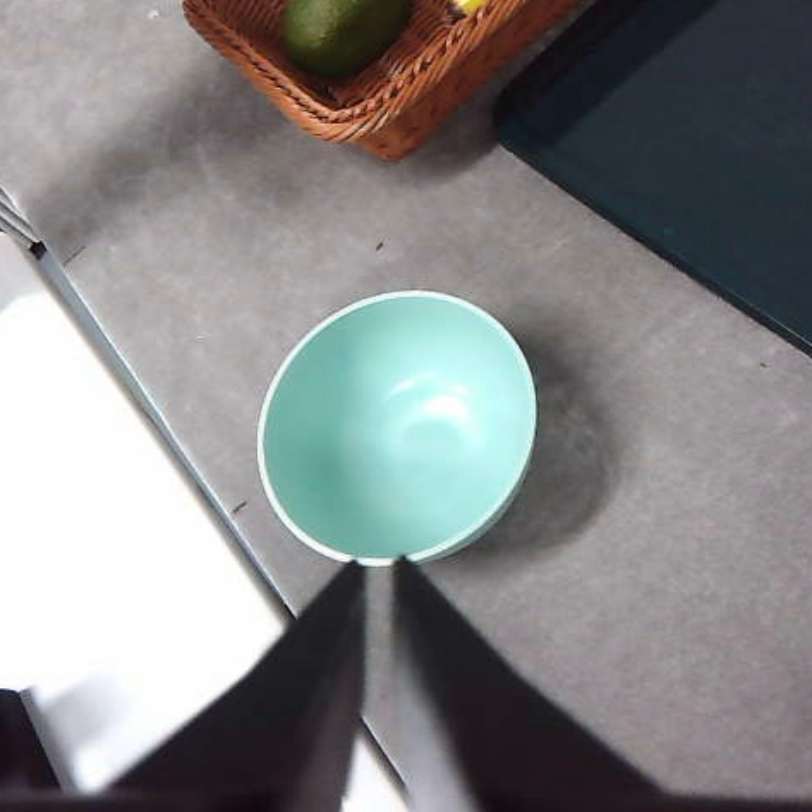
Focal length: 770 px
**Question:** Report the distance the dark tray @ (x=776, y=175) lies ahead of the fingertips along the gripper's heading. Answer in m. Answer in a sentence.
**Answer:** Ignoring sideways offset, the dark tray @ (x=776, y=175) is ahead of the fingertips along the gripper's axis by 0.267 m.

**Question:** What's the left-right separation from the fingertips to the dark tray @ (x=776, y=175) (m)? Answer in a sentence.
**Answer:** The left/right displacement of the dark tray @ (x=776, y=175) relative to the tool tip is 0.185 m to the right.

**Question:** Find how much the dark tray @ (x=776, y=175) is above or below the end effector axis, per the wrist camera. Answer in m. Answer in a sentence.
**Answer:** The up/down move of the end effector in its own frame that lines it up with the dark tray @ (x=776, y=175) is 0.038 m up.

